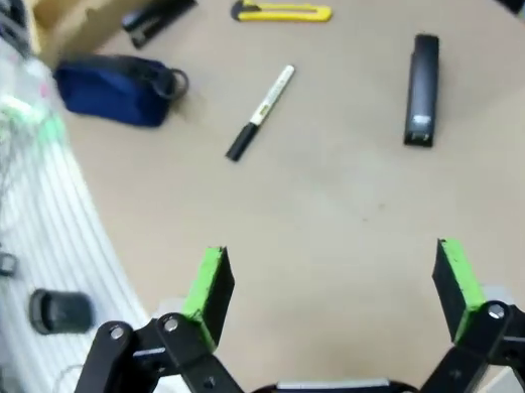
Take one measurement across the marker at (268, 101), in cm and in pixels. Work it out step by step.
Actual size ~ 13.6 cm
Endpoints: (231, 158), (293, 65)
Apparent size = sqrt((293 - 231)**2 + (158 - 65)**2) = 112 px
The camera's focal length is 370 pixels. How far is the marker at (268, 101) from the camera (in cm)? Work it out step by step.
Distance = focal length * actual size / apparent size = 370 * 13.6 / 112 = 44.9 cm
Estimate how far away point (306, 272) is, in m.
0.361
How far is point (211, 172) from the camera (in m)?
0.417
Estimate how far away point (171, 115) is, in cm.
45.5
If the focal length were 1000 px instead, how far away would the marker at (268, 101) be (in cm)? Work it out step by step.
Distance = focal length * actual size / apparent size = 1000 * 13.6 / 112 = 121.4 cm
